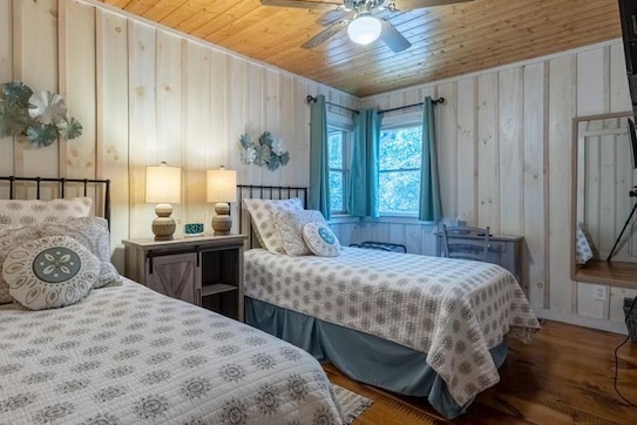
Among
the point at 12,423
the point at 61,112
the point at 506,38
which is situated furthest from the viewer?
the point at 506,38

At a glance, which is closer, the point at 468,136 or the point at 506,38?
the point at 506,38

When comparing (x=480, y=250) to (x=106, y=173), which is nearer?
(x=106, y=173)

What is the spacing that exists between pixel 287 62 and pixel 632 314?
12.1 feet

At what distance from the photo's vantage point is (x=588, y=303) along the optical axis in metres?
3.35

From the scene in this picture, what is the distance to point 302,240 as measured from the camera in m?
3.02

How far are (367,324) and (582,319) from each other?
7.83 ft

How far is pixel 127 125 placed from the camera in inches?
105

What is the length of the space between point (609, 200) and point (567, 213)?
32cm

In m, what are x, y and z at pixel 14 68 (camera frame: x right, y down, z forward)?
(-1.86, -0.88, 2.18)

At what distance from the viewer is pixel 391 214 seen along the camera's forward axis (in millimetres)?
4606

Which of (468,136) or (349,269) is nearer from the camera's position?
(349,269)

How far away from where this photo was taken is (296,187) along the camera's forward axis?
4003mm

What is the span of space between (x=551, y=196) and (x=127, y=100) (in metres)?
3.79

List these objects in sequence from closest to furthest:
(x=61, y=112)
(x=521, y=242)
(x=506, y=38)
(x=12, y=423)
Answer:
(x=12, y=423)
(x=61, y=112)
(x=506, y=38)
(x=521, y=242)

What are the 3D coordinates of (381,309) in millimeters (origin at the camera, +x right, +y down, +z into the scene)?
(380, 583, 2199)

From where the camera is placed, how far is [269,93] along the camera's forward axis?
12.2 feet

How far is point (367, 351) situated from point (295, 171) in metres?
2.22

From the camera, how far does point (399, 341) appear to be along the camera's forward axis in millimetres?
2101

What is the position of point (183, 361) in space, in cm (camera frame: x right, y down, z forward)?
(-38, 41, 101)

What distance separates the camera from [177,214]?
3.03 metres

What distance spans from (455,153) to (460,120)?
36cm

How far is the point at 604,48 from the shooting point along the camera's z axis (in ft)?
10.5
